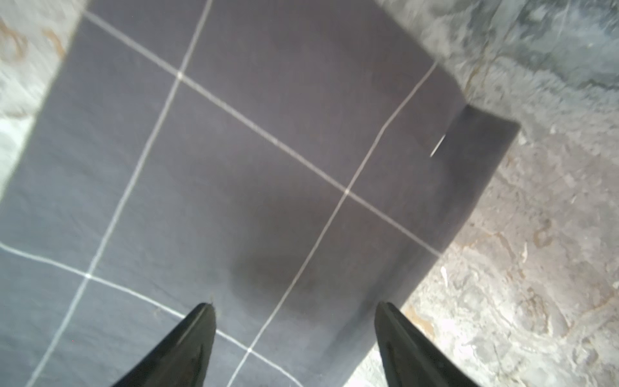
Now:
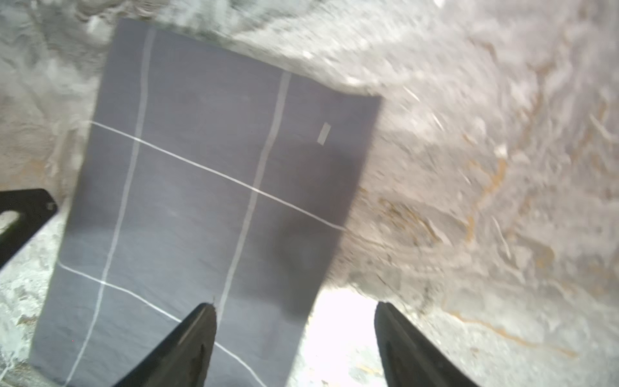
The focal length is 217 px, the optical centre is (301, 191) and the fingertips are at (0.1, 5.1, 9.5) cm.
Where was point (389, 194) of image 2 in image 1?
[537, 286]
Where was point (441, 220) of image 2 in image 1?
[557, 318]
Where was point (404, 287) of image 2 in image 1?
[505, 358]
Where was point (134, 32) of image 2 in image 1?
out of view
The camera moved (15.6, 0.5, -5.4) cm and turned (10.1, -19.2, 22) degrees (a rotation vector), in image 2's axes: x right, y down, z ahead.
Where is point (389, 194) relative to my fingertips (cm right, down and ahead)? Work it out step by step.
Match in image 1: (537, 286)
Lens distortion: small
Without the rotation = (537, 286) rotated by (-10.1, 19.2, -22) degrees = (908, 223)
Disparity in x = 908 - 389 = 519 px
Pixels from centre = 908 - 301 = 607 px
Depth = (focal length * move right - pixels from centre * move ahead) / disparity = (217 * 15.6 - 607 * (-5.4)) / 519 = (3385.2 - (-3277.8)) / 519 = 6663 / 519 = 12.8 cm
Right of the camera = (x - centre x) * depth / focal length = (389 - 301) * 12.8 / 217 = 5.2 cm
Down from the camera = (y - centre y) * depth / focal length = (194 - 191) * 12.8 / 217 = 0.2 cm
From the fingertips = (right, down, depth) - fingertips = (5.2, 0.2, 12.8) - (0.1, 5.1, 9.5) = (5.1, -4.9, 3.3) cm
Between the fingers? no
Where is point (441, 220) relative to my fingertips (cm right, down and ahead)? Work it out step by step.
Match in image 1: (557, 318)
Lens distortion: small
Without the rotation = (557, 318) rotated by (-10.1, 19.2, -22) degrees = (1050, 274)
Disparity in x = 1050 - 441 = 609 px
Pixels from centre = 1050 - 301 = 749 px
Depth = (focal length * move right - pixels from centre * move ahead) / disparity = (217 * 15.6 - 749 * (-5.4)) / 609 = (3385.2 - (-4044.6)) / 609 = 7429.8 / 609 = 12.2 cm
Right of the camera: about 8.0 cm
Down from the camera: about 1.5 cm
From the fingertips = (right, down, depth) - fingertips = (8.0, 1.5, 12.2) - (0.1, 5.1, 9.5) = (7.9, -3.6, 2.7) cm
Between the fingers? no
